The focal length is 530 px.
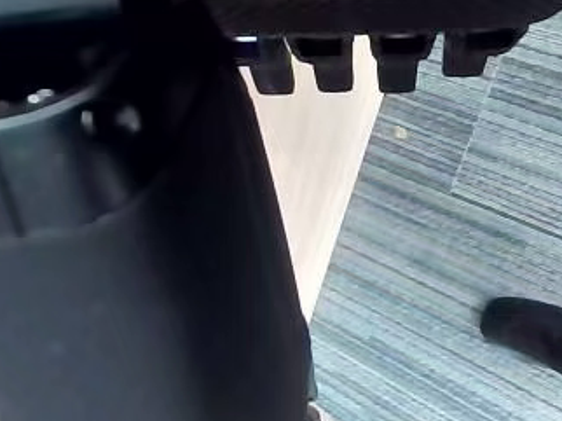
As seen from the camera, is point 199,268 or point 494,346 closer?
point 199,268

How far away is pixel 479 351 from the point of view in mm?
603

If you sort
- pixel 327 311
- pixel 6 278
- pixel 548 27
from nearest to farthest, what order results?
1. pixel 6 278
2. pixel 548 27
3. pixel 327 311

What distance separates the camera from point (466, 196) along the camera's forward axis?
1.895 ft

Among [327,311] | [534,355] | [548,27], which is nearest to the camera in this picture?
[548,27]

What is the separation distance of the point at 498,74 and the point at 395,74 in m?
0.47

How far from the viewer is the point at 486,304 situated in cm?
58.8

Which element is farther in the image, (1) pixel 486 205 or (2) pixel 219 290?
(1) pixel 486 205

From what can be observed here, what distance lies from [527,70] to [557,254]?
0.650ft

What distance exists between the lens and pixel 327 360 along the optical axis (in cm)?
71.6

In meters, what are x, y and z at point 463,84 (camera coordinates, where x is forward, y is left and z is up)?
(0.557, -0.204, 0.141)

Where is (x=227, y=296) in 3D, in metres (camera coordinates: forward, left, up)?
(0.064, 0.006, -0.010)

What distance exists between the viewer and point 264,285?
7.1cm

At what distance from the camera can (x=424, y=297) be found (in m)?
0.63

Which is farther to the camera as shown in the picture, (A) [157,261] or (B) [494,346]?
(B) [494,346]

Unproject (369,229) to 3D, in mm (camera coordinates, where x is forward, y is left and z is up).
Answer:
(652, -111, -23)

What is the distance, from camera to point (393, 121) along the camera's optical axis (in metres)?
0.61

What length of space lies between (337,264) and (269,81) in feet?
1.89

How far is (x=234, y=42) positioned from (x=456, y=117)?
1.761ft

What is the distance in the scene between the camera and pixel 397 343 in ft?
2.15

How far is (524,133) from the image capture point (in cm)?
53.3

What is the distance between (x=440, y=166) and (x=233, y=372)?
1.839ft

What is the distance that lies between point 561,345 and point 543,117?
24.1 cm
